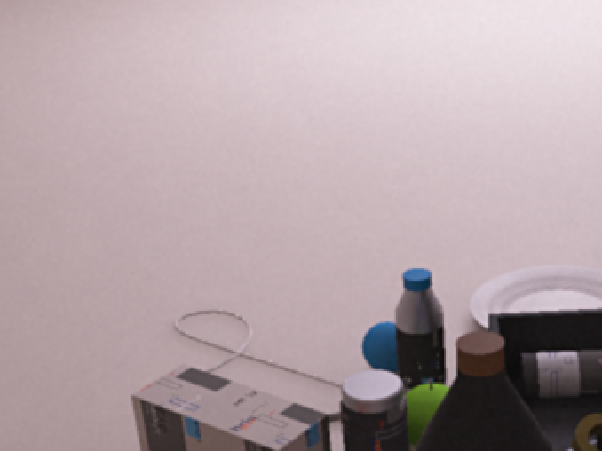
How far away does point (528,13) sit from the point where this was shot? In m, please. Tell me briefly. 2.82 m.
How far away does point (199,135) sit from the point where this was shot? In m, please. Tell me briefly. 2.20 m.
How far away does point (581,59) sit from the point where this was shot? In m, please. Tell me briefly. 2.44 m.
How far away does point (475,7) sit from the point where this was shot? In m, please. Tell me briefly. 2.91 m.
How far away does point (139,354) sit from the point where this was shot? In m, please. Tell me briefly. 1.46 m.
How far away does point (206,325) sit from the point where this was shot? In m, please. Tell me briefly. 1.51 m.
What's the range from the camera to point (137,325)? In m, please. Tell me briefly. Close to 1.53 m.
